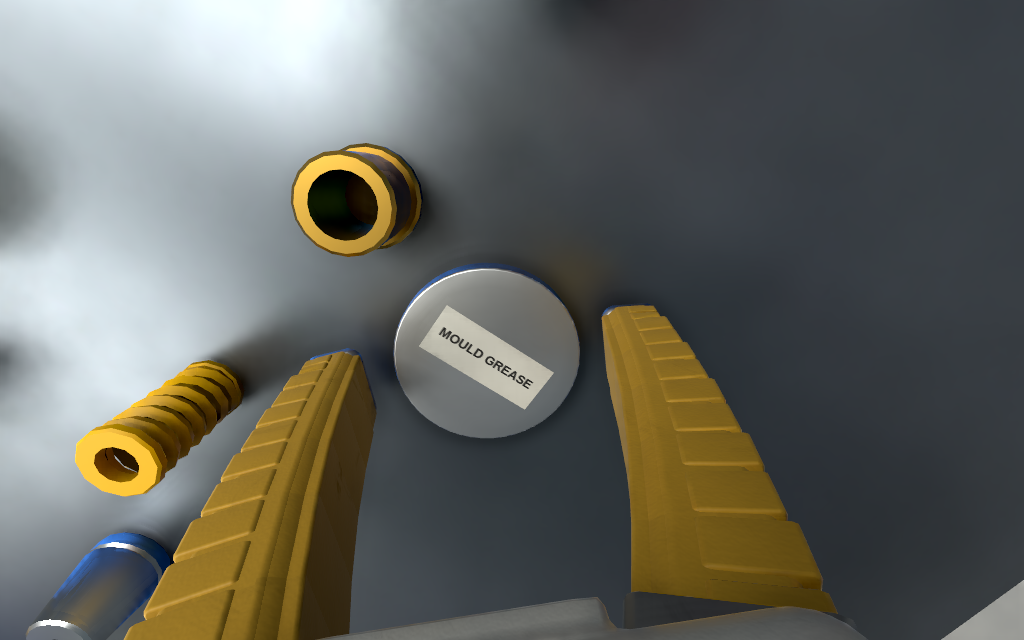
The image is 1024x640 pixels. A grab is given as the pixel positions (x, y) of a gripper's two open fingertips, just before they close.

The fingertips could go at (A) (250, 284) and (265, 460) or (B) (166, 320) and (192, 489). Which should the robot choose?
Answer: B

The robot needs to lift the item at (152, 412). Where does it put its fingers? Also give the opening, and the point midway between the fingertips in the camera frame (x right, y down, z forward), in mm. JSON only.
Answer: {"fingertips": [[129, 365], [233, 452]], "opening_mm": 46, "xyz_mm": [-120, 33, 163]}

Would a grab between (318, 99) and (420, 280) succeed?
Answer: Yes

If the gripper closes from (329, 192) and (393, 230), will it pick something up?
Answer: No

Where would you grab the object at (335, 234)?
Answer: [[344, 114], [399, 269]]

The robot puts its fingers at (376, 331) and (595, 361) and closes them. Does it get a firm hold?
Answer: Yes

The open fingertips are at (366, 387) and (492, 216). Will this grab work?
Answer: No

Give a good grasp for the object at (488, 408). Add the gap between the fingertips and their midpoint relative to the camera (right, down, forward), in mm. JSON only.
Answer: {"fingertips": [[375, 349], [598, 350]], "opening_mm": 90, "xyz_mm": [-9, 12, 180]}

